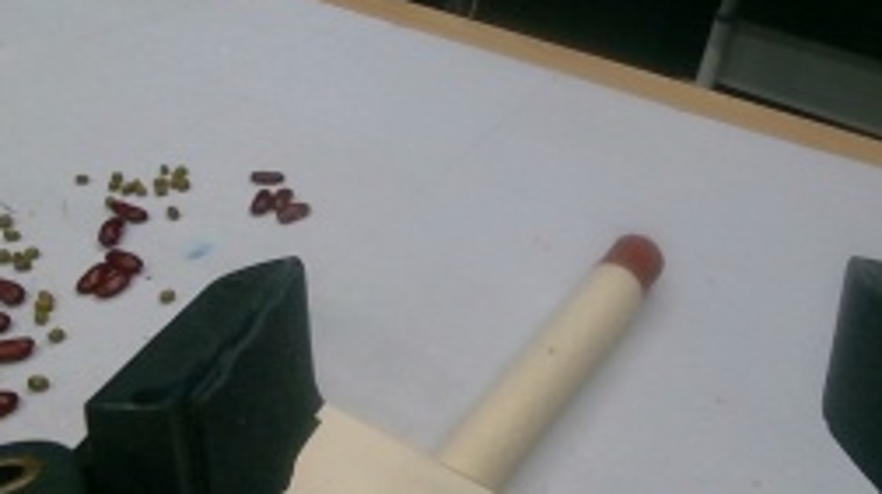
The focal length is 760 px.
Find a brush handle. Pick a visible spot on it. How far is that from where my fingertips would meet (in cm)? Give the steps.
Where the fingertips would meet: pixel (569, 342), depth ≈ 11.2 cm
Brush handle: pixel (488, 446), depth ≈ 22.7 cm
Forward = object depth - fingertip depth = 22.7 - 11.2 = 11.5 cm
Right of the fingertips ≈ -1.5 cm
Down from the fingertips ≈ 4.0 cm
Total distance = √(forward² + right² + down²) = √(11.5² + (-1.5)² + 4.0²) = 12.3 cm
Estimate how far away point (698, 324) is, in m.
0.30
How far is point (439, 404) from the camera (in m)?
0.25
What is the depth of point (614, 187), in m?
0.38
